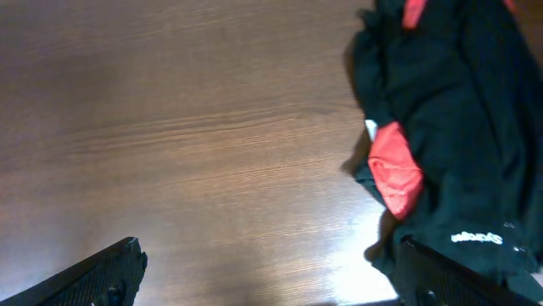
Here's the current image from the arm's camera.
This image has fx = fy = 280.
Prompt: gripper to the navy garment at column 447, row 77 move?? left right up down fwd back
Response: 10.2 in right, 0.2 in up and 13.4 in forward in the hand's frame.

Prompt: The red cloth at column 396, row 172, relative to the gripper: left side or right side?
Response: Going by the photo, right.

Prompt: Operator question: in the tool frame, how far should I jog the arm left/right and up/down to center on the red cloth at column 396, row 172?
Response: Aligning the claw with the red cloth at column 396, row 172 in the gripper's frame takes 7.5 in right and 5.1 in down.

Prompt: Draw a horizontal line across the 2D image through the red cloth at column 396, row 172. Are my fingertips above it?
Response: No.

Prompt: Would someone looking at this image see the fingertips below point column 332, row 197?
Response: Yes.

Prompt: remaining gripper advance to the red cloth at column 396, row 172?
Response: That'd be 11.5 in.

